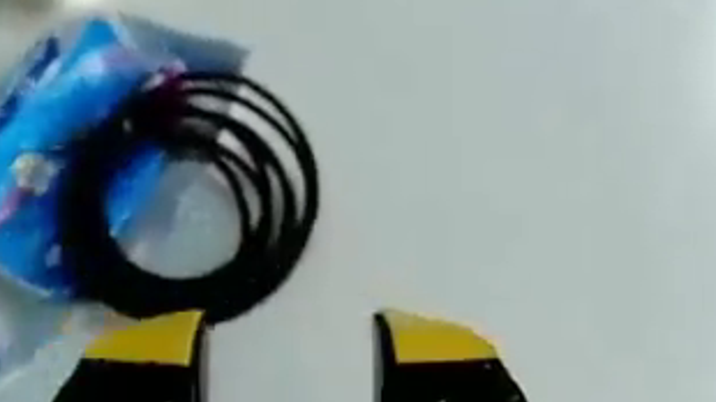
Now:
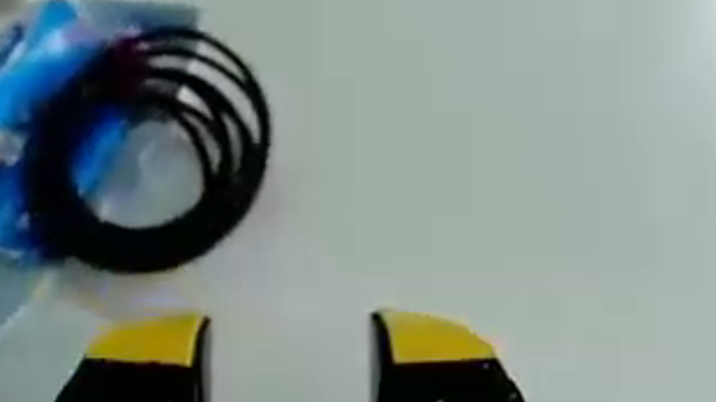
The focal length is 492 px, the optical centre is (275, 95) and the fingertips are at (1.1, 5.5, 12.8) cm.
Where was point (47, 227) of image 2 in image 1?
[78, 264]
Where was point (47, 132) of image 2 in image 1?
[81, 164]
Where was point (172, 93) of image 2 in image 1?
[211, 135]
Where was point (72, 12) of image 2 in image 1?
[112, 36]
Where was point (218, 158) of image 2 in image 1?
[258, 210]
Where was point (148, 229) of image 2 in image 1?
[184, 280]
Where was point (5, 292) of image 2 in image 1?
[32, 324]
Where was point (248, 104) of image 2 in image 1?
[294, 158]
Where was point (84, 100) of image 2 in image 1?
[122, 134]
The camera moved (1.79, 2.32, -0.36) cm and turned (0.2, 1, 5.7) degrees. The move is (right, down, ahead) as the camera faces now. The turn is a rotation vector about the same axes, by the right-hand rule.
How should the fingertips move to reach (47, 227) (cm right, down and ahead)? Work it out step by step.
In image 1: (78, 264)
Lens distortion: too large to triangulate
Depth ≈ 17.7 cm
Right of the camera ≈ -9.2 cm
Down from the camera ≈ 5.3 cm
Offset = (right, down, depth) - fingertips = (-9.2, 5.3, 17.7) - (1.1, 5.5, 12.8) = (-10.3, -0.2, 4.9) cm
Between the fingers? no
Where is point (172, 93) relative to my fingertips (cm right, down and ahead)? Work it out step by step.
In image 1: (211, 135)
Lens distortion: small
Corrected for the turn = (211, 135) rotated by (-0.2, -1, -5.7) degrees = (207, 143)
Shift in y = 143 - 93 = 50 px
Pixels from centre = 143 - 95 = 48 px
Depth = (focal length * move down - pixels from centre * move ahead) / shift = (492 * 2.32 - 48 * (-0.36)) / 50 = (1141.44 - (-17.28)) / 50 = 1158.72 / 50 = 23.2 cm
Right of the camera = (x - centre x) * depth / focal length = (172 - 275) * 23.2 / 492 = -4.9 cm
Down from the camera = (y - centre y) * depth / focal length = (93 - 95) * 23.2 / 492 = -0.1 cm
Offset = (right, down, depth) - fingertips = (-4.9, -0.1, 23.2) - (1.1, 5.5, 12.8) = (-6.0, -5.6, 10.4) cm
Between the fingers? no
